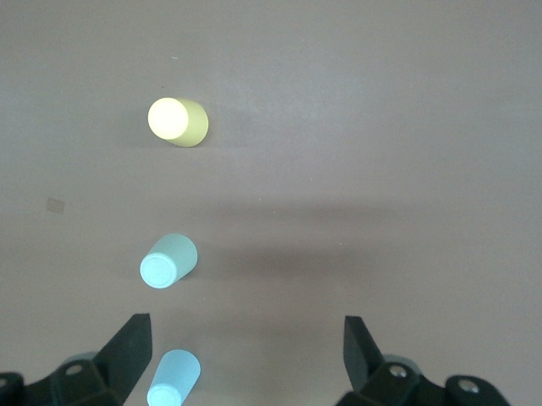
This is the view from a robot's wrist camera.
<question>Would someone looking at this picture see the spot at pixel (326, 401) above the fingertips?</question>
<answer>no</answer>
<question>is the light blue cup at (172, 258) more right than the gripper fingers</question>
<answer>no</answer>
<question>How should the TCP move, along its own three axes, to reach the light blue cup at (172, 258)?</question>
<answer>left: 13.6 cm; down: 5.8 cm; forward: 32.0 cm</answer>
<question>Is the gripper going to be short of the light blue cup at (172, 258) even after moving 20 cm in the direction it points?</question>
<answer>yes</answer>
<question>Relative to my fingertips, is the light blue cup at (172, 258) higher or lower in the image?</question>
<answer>higher</answer>
